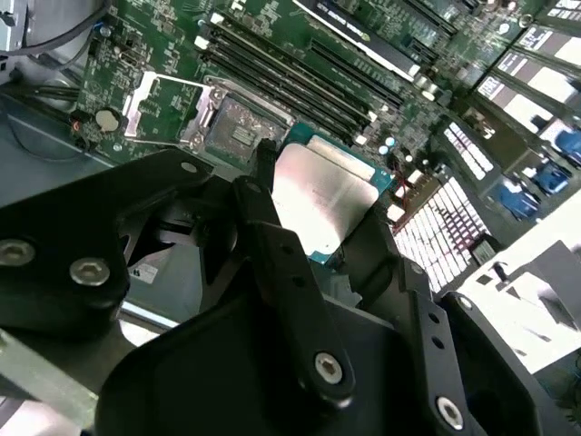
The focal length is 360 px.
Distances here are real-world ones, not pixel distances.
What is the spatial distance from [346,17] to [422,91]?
6.8 cm

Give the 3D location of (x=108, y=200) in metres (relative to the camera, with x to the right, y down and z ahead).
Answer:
(-0.040, -0.004, 0.079)

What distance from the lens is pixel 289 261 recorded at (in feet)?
0.269

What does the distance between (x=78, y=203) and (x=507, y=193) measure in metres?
0.225

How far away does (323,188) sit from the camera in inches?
5.60

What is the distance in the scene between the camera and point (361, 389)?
6.8 centimetres

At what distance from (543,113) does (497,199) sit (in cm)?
15.2

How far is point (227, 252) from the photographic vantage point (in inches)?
4.14

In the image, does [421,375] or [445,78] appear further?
[445,78]

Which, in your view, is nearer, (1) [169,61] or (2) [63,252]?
(2) [63,252]

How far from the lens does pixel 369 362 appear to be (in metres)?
0.075

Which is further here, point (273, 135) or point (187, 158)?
point (273, 135)

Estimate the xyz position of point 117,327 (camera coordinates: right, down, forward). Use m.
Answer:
(-0.031, 0.020, 0.066)

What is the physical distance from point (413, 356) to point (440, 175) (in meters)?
0.265

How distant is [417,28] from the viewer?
269mm

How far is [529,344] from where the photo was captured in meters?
0.499

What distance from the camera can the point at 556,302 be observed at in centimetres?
43.6

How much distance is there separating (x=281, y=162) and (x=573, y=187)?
0.157m

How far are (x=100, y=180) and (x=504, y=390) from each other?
4.27 inches

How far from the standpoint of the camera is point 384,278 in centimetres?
12.3

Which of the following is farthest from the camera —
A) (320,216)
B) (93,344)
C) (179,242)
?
(320,216)

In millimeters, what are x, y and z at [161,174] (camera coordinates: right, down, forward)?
(-34, -11, 96)

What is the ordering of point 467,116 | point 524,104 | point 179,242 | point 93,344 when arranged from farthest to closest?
point 524,104 → point 467,116 → point 179,242 → point 93,344
